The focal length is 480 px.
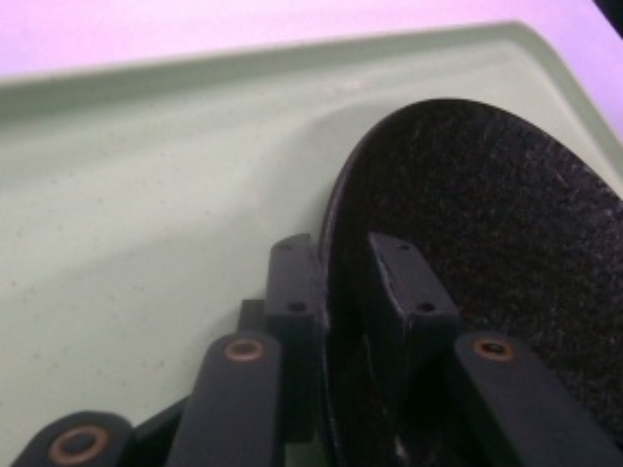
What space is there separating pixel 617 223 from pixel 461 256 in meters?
0.08

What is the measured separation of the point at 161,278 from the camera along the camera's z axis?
110 mm

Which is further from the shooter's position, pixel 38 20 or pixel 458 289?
pixel 458 289

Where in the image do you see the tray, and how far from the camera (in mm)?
[47,223], 101 mm

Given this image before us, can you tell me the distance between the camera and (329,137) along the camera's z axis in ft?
0.54

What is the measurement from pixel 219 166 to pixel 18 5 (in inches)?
2.63

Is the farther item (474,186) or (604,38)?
(604,38)

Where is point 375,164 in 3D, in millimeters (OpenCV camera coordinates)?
(19, -21, 147)

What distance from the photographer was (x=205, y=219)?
0.12 m

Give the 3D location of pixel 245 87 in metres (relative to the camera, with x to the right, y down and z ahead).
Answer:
(-0.021, -0.046, 0.150)

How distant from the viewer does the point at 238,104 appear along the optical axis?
146 millimetres

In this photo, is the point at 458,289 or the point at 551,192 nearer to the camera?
the point at 458,289

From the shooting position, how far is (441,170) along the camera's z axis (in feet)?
0.57

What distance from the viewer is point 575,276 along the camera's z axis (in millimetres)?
190

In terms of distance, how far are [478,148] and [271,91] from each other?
0.08m

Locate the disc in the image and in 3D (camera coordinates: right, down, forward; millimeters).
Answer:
(531,234), at (85, 0, 189)

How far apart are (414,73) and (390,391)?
0.17 metres

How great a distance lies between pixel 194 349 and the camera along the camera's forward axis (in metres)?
0.11

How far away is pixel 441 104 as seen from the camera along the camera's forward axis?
0.558 ft
